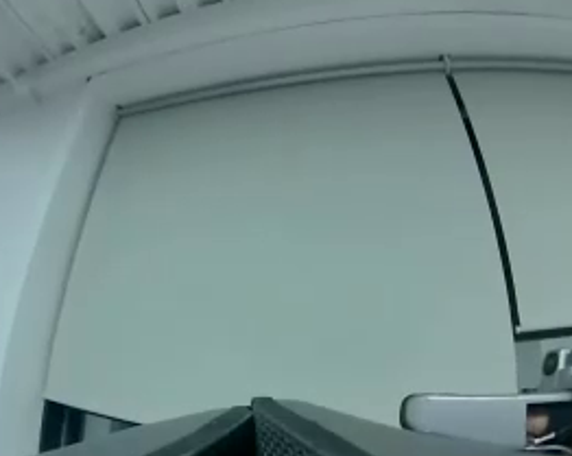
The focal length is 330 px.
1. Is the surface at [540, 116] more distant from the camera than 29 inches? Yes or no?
Yes
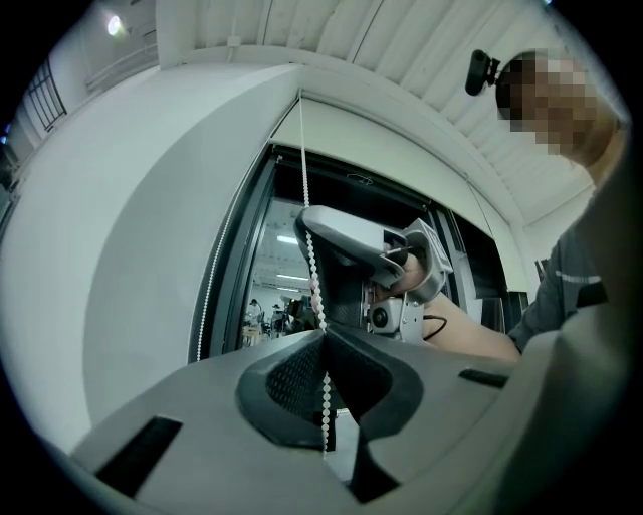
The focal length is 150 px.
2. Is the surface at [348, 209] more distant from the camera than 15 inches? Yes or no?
Yes
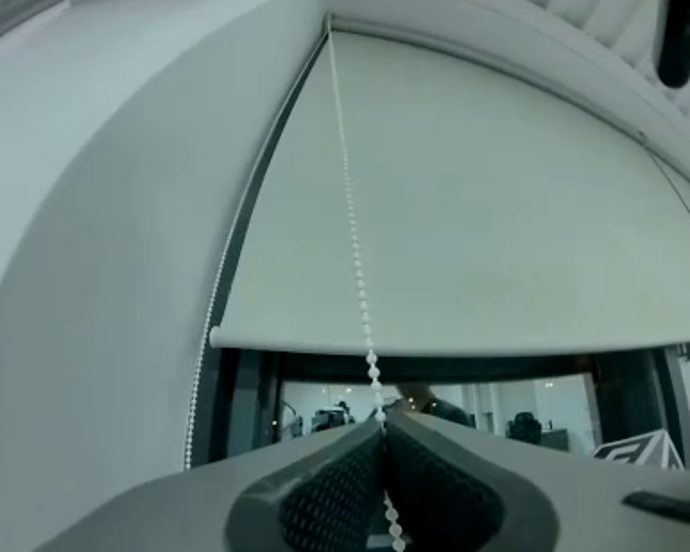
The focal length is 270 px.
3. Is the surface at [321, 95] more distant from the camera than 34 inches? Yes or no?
No
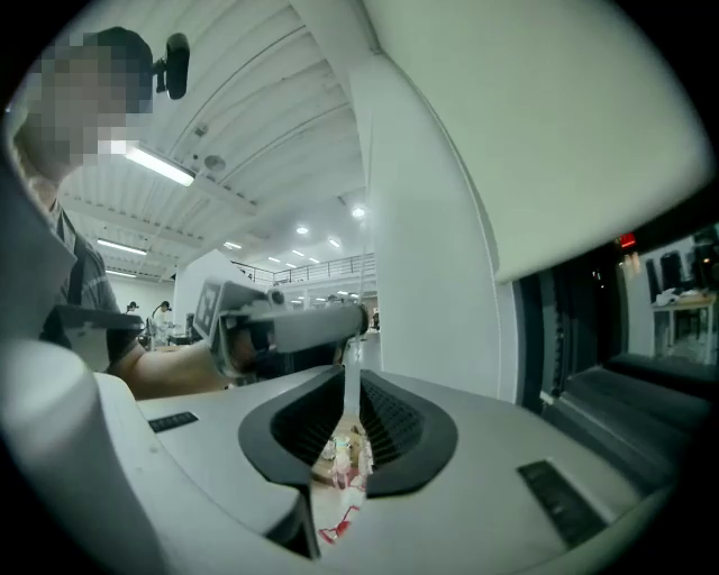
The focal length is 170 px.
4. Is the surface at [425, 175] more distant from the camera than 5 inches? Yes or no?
Yes
